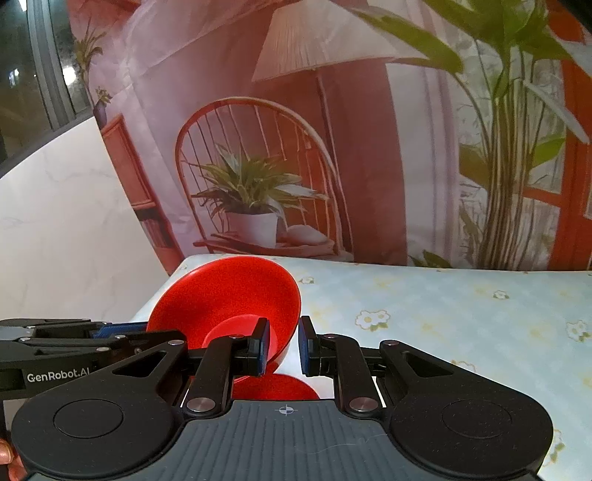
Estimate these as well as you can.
Guess how far the spot at pixel (451, 225) is from the lens. I need it in m. Just the number. Answer: 0.404
Which of the spot at pixel (86, 80) and the spot at pixel (59, 291) is at the front, depth-wise? Answer: spot at pixel (86, 80)
How far away from the viewer does the spot at pixel (122, 203) sit? I need it in m. Just the number. Answer: 0.936
the camera and the spot at pixel (195, 239) less than 0.5 m apart? True or false? Answer: false
how far the spot at pixel (451, 225) from the spot at pixel (122, 203)
I need it in m. Just the number. Answer: 1.073
How far is the spot at pixel (405, 137) from where the picture was taken? I need it in m. Just the number. Answer: 0.359
please estimate depth for the spot at pixel (165, 229)
I need it in m. Just the number. Answer: 0.815
